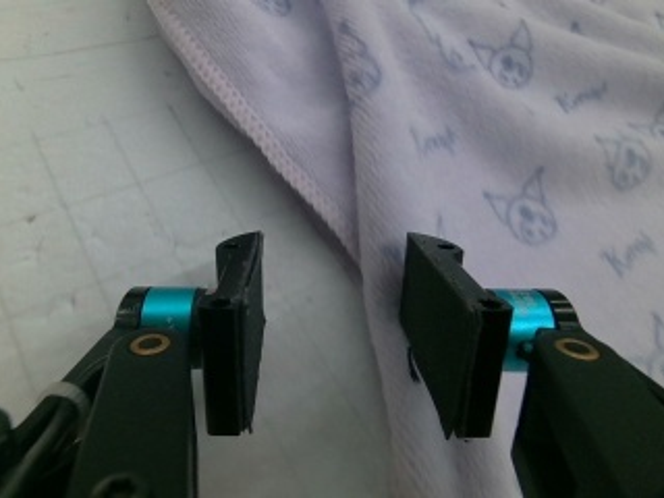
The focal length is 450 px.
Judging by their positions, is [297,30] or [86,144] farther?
[297,30]

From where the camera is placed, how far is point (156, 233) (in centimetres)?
11.4

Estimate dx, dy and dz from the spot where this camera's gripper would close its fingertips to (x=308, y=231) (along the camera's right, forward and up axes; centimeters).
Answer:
(-0.5, 0.5, 1.2)

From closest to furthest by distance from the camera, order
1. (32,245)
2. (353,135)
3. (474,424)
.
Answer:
(474,424) → (32,245) → (353,135)

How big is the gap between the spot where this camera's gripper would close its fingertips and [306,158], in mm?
33

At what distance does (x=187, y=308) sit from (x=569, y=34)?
20.5cm

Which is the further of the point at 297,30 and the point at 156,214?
the point at 297,30

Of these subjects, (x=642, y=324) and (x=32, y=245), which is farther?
(x=642, y=324)

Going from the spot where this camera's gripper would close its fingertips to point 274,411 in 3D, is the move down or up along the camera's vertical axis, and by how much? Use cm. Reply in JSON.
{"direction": "down", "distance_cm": 3.0}

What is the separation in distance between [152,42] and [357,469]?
5.73 inches

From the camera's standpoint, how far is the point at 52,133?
11.9cm

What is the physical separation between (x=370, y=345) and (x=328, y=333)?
0.01 m

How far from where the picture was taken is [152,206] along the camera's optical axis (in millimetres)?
118

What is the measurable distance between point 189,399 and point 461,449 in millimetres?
59

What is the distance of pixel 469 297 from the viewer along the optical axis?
0.248 ft

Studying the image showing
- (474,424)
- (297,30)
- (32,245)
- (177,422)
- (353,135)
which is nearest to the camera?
(177,422)

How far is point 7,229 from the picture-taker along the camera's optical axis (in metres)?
0.10

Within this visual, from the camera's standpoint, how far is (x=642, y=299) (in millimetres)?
145

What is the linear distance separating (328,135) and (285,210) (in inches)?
1.02

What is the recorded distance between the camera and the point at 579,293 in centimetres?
13.8

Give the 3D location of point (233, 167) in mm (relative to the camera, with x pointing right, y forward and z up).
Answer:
(-30, 132, 24)

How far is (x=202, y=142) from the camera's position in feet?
0.44

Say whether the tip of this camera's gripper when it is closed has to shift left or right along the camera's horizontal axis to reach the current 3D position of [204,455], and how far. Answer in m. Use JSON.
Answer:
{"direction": "left", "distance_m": 0.026}

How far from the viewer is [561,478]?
6.8cm

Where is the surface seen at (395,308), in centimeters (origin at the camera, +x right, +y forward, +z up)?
(1.4, 10.3, -1.3)

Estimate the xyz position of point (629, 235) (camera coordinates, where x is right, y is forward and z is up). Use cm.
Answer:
(10.2, 16.4, 0.5)

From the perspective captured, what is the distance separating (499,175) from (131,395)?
13.6cm
